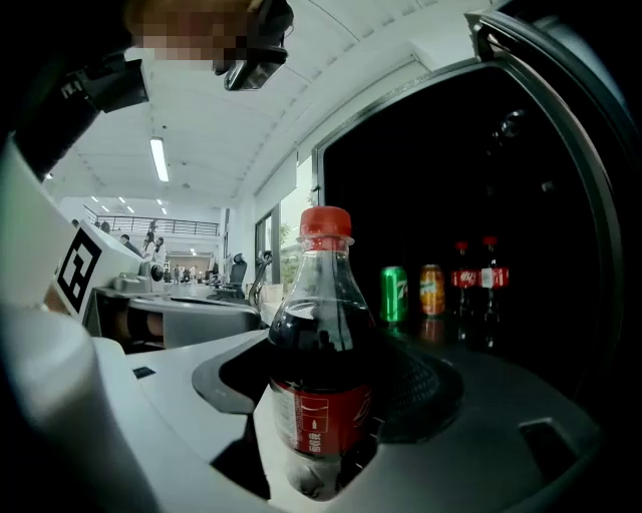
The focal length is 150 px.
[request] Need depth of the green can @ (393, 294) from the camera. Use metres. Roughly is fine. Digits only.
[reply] 0.3
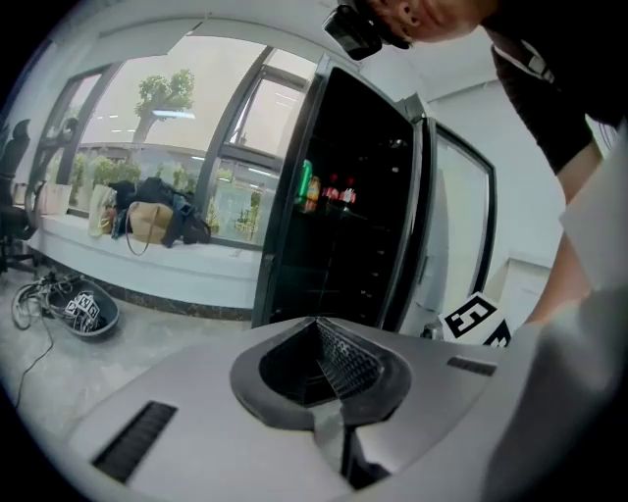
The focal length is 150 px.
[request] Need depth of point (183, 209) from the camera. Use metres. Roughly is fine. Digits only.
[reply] 0.6
